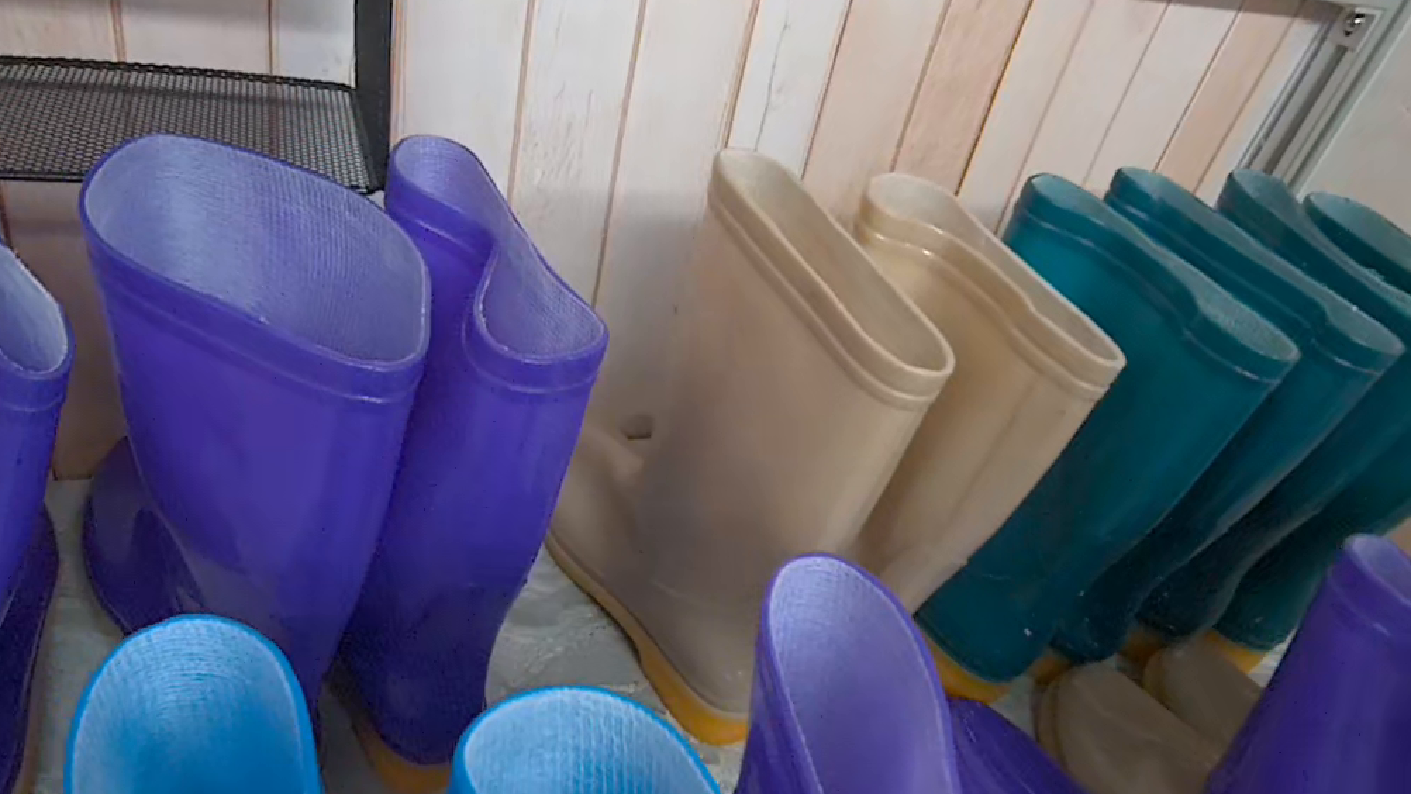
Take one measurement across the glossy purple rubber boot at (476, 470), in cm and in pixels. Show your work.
Actual size ≈ 24.7 cm
Opposite edges: (449, 755), (503, 196)
Size in pixels = sqrt((503 - 449)^2 + (755 - 196)^2) = 562 px
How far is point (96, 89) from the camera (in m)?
0.428
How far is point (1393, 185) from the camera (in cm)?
69.7
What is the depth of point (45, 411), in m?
0.285
